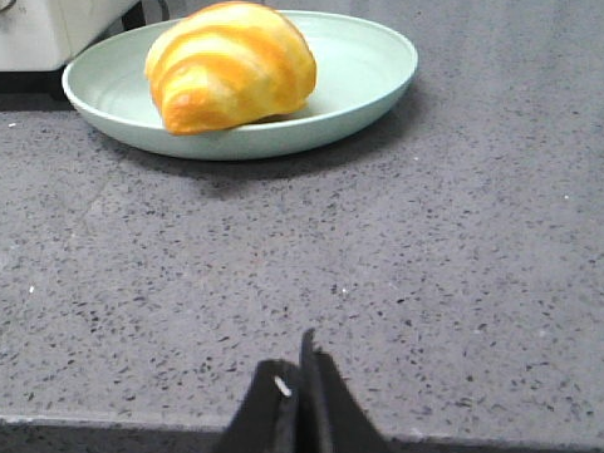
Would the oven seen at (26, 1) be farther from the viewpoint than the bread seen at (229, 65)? Yes
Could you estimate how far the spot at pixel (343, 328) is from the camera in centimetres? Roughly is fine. 20
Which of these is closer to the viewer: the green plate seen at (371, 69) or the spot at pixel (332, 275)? spot at pixel (332, 275)
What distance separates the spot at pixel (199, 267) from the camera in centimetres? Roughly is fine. 23
